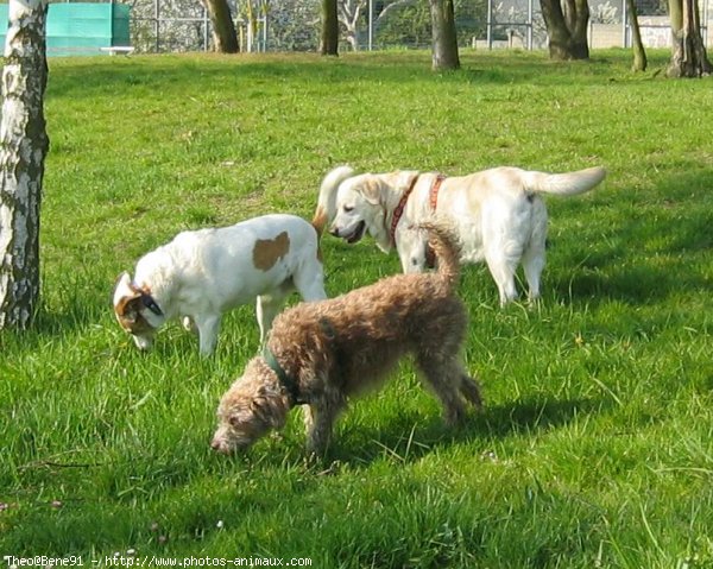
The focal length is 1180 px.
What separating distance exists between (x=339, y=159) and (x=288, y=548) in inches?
436

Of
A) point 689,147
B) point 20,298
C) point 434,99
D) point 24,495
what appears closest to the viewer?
point 24,495

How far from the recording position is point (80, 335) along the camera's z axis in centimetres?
771

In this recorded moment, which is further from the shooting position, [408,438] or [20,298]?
[20,298]

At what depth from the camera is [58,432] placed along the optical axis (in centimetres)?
590

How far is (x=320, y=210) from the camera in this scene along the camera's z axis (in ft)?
31.6

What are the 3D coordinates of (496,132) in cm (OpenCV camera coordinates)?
(196, -213, 1656)

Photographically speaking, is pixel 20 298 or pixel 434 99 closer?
pixel 20 298

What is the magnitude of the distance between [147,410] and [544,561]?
2.64 m

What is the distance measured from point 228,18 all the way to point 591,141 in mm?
17340

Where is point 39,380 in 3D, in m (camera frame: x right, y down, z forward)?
(-1.84, 0.56, 6.87)

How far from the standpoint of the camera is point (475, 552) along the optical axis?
14.2 feet

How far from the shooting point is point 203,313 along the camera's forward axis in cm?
762

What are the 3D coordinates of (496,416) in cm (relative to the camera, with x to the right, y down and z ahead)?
(73, 69, 616)

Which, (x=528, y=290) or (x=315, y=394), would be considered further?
(x=528, y=290)

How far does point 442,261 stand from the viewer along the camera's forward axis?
6.35 m

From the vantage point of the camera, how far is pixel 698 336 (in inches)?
284

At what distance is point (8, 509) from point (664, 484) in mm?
2768

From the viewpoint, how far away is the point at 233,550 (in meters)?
4.42

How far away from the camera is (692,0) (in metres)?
24.6

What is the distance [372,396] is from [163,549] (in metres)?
1.95

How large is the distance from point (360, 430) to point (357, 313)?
2.02 feet

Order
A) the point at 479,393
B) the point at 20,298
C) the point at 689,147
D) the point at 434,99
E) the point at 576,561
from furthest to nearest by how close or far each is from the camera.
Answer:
1. the point at 434,99
2. the point at 689,147
3. the point at 20,298
4. the point at 479,393
5. the point at 576,561
